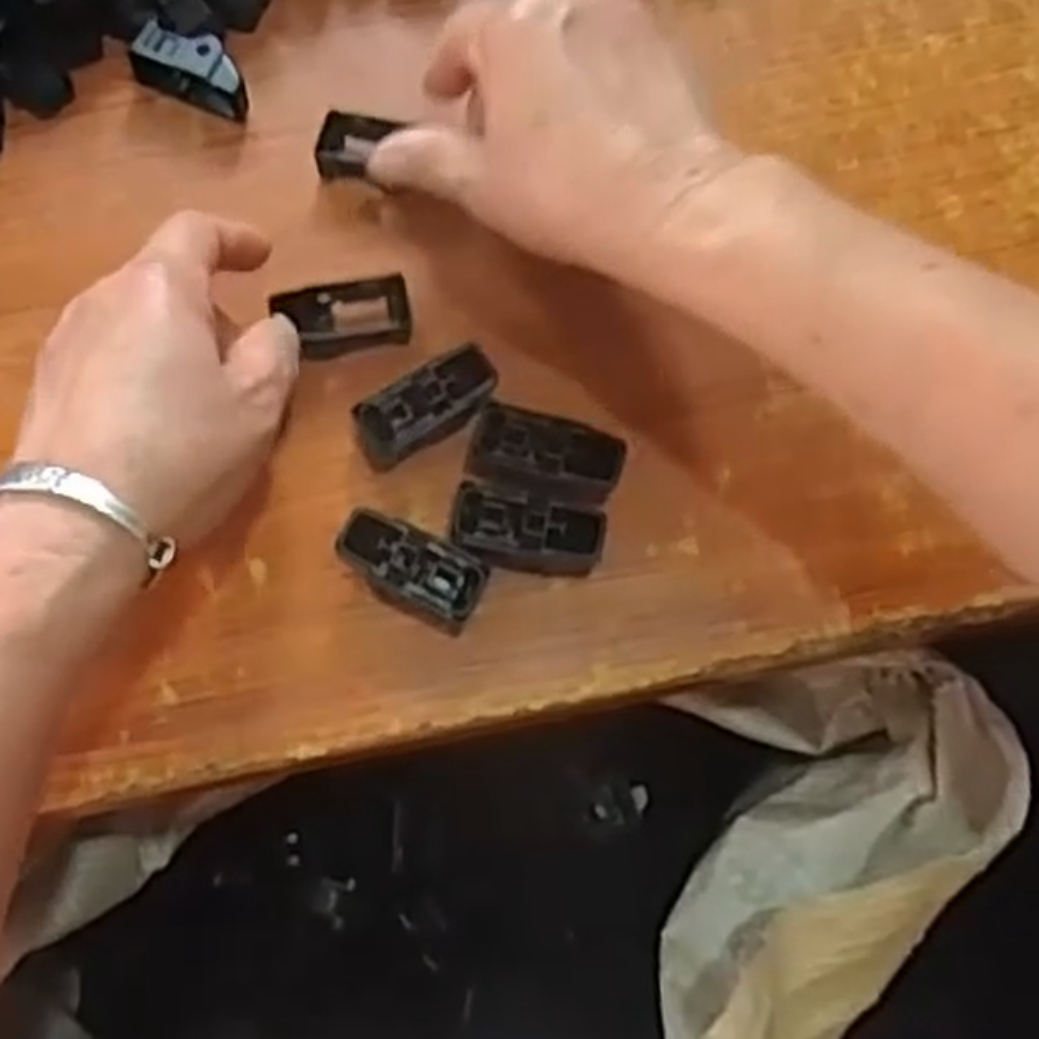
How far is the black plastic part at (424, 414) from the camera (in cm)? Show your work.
Opposite edges: (359, 443), (494, 367)
Actual size ≈ 5.5 cm
Size in pixels = √((494 − 359)² + (443 − 367)²) = 155 px
Focal length ≈ 1220 px
Depth = focal length × actual size ÷ size in pixels = 1220 × 5.5 ÷ 155 = 43.3 cm
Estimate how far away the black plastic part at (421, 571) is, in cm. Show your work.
Opposite edges: (338, 533), (478, 602)
Actual size ≈ 5.2 cm
Size in pixels = √((478 − 338)² + (602 − 533)²) = 156 px
Depth = focal length × actual size ÷ size in pixels = 1220 × 5.2 ÷ 156 = 40.7 cm
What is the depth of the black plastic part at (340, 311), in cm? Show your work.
Opposite edges: (268, 311), (407, 286)
Actual size ≈ 5.1 cm
Size in pixels = √((407 − 268)² + (311 − 286)²) = 141 px
Depth = focal length × actual size ÷ size in pixels = 1220 × 5.1 ÷ 141 = 44.1 cm
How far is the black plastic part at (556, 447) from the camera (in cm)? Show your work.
Opposite edges: (470, 438), (622, 473)
Actual size ≈ 5.3 cm
Size in pixels = √((622 − 470)² + (473 − 438)²) = 156 px
Depth = focal length × actual size ÷ size in pixels = 1220 × 5.3 ÷ 156 = 41.4 cm
